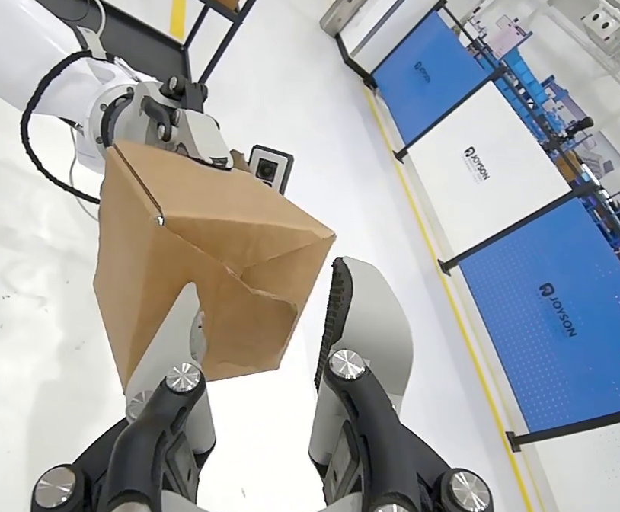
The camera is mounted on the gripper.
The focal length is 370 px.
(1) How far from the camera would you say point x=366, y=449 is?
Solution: 7.0 cm
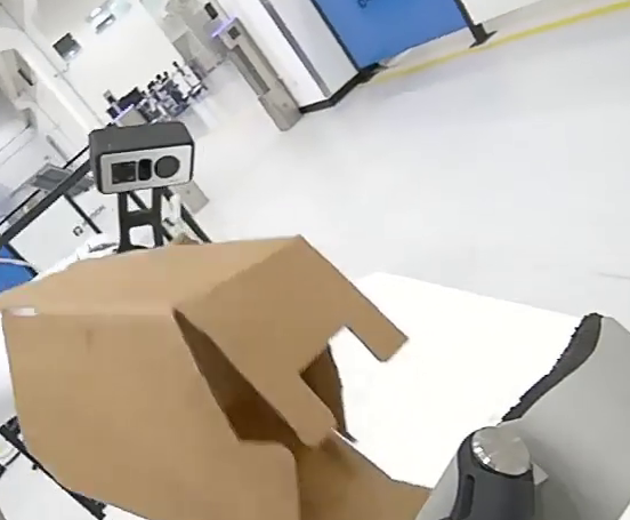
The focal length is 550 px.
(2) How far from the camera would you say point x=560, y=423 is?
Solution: 8.9 cm
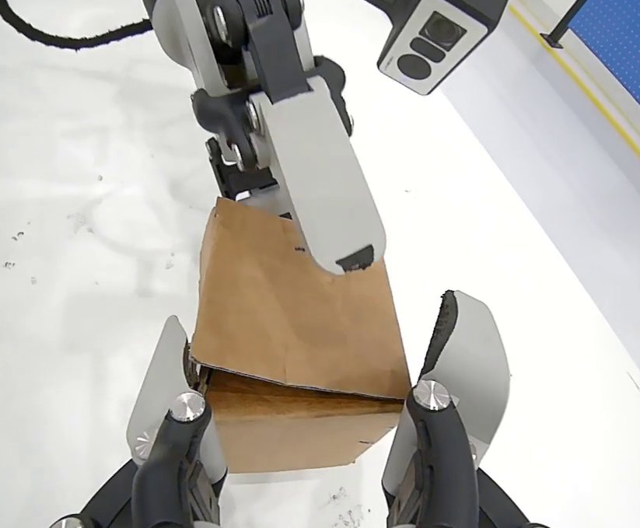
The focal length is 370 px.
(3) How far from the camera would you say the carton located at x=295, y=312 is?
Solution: 13.0 cm
